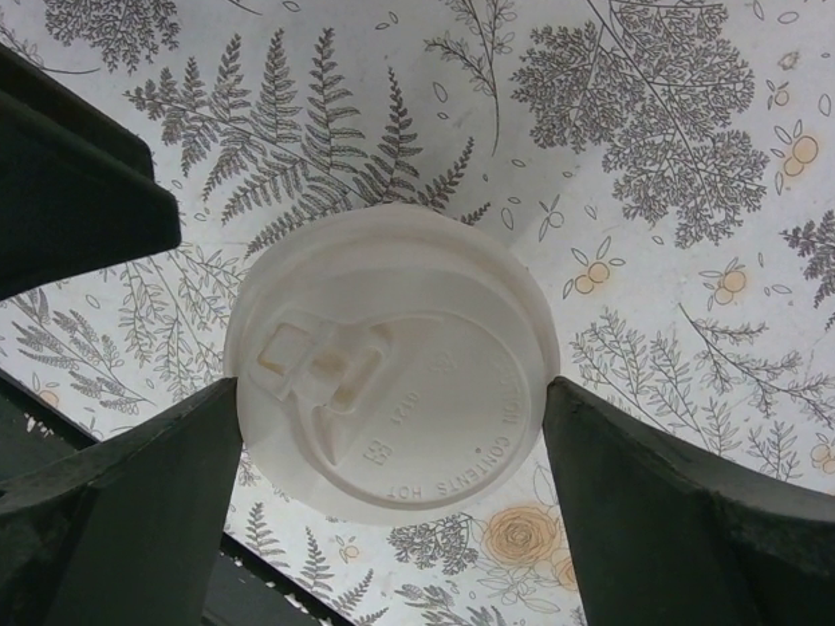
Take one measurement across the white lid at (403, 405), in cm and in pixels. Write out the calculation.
Actual span: about 8.4 cm
Edge pixels: (355, 210), (432, 518)
Apparent span = sqrt((432 - 355)^2 + (518 - 210)^2) = 317 px
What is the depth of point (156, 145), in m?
0.247
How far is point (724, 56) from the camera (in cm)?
22.8
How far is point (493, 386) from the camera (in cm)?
14.1
